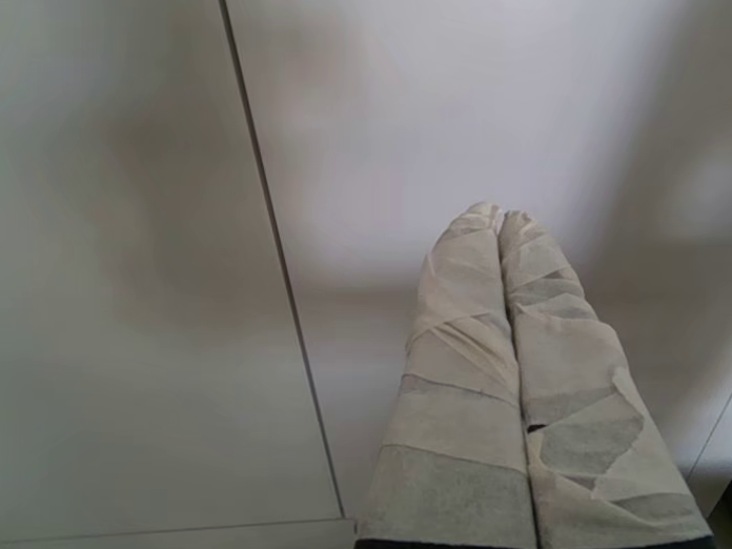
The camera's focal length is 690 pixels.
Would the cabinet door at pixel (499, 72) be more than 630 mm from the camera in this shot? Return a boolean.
False
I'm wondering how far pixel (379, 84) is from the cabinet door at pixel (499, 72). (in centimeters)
7.8
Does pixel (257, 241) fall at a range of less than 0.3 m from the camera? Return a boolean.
False
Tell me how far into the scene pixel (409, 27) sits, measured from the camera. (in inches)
16.2
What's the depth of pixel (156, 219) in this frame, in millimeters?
526
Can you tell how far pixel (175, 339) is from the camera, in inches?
24.9
